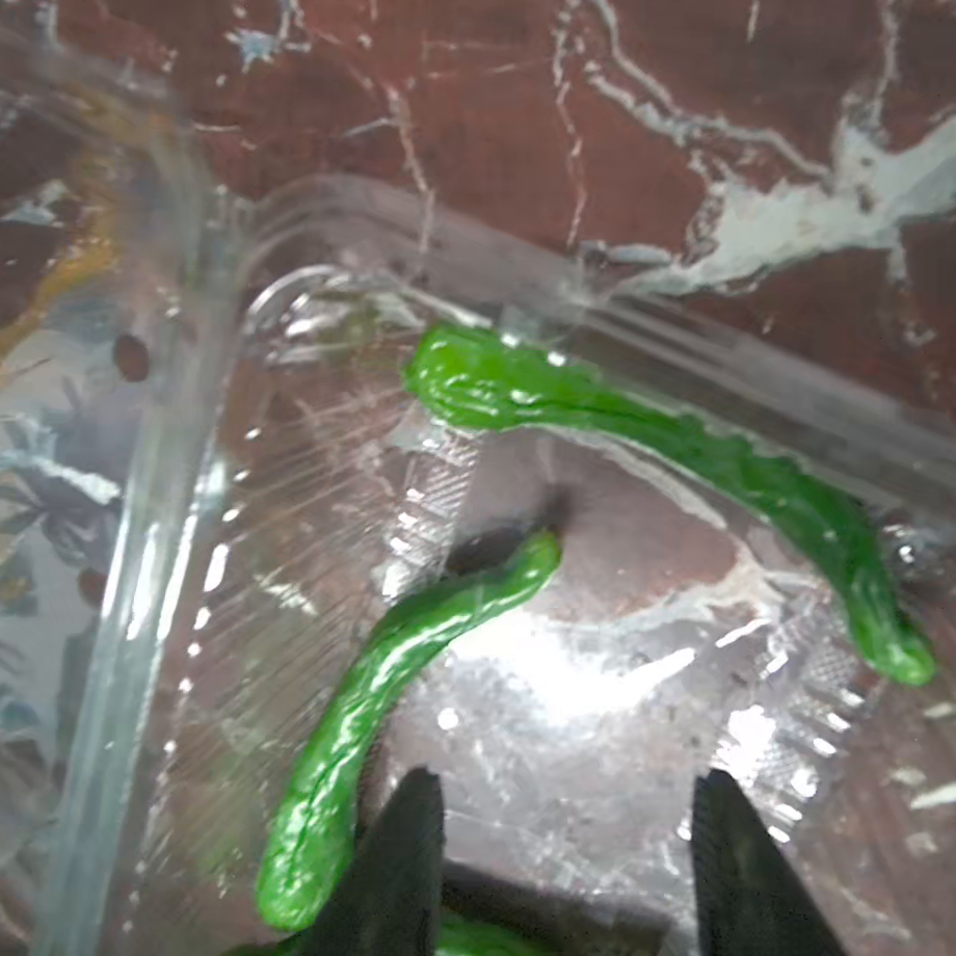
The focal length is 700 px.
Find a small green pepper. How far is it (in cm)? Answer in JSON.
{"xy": [307, 855], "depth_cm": 14.9}
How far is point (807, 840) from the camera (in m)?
0.148
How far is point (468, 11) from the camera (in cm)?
12.7
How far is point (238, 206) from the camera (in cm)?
14.2
